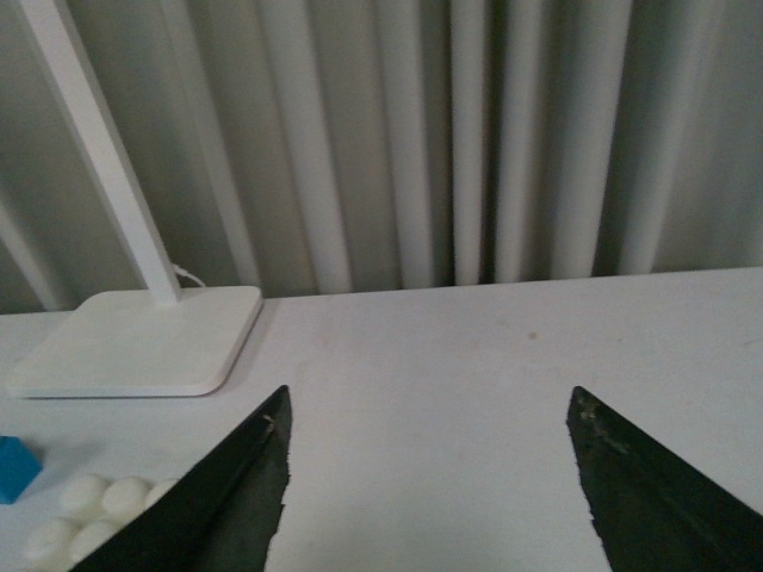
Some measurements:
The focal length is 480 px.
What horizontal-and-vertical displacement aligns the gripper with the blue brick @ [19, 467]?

279 millimetres to the left; 220 millimetres down

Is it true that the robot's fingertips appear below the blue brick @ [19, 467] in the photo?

no

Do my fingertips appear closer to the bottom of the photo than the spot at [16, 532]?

no

